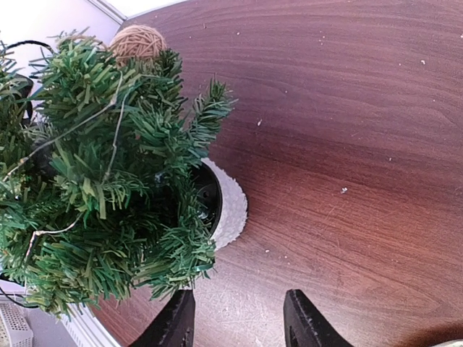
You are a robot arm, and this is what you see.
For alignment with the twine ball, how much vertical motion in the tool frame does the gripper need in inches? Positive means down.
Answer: -4.4
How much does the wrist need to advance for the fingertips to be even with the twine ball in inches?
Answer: 4.9
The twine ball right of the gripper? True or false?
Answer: false
